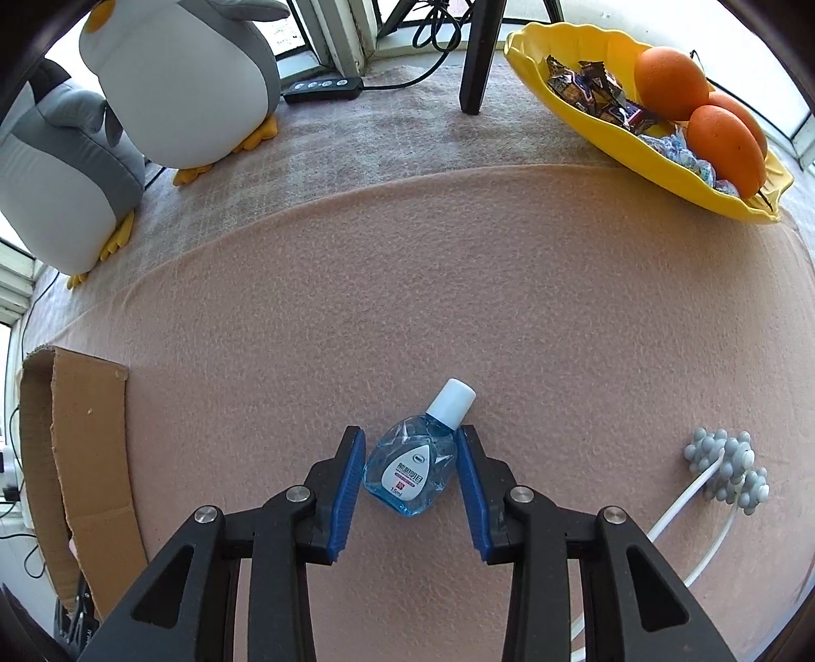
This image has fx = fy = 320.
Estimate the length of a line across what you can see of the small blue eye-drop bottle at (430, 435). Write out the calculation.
Real size ≈ 5.4 cm
Edges: (385, 503), (465, 384)
Apparent size = √((465 - 385)² + (503 - 384)²) = 143 px
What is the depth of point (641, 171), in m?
0.113
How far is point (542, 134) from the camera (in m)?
0.153
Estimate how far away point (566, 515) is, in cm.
7.1
